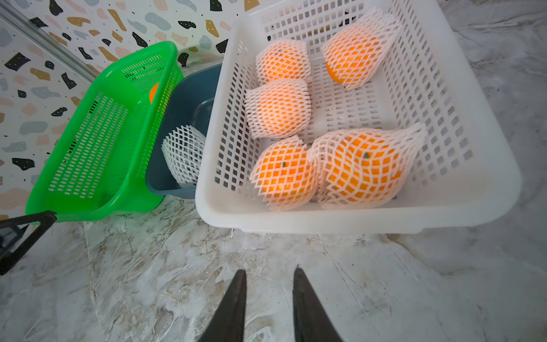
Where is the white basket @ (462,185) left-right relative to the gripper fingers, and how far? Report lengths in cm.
right by 15.0
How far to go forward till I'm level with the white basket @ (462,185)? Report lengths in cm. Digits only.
6.7
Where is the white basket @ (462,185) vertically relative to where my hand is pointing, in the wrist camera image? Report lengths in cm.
up by 1.0
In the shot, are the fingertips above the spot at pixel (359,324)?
yes
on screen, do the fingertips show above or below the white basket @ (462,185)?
below
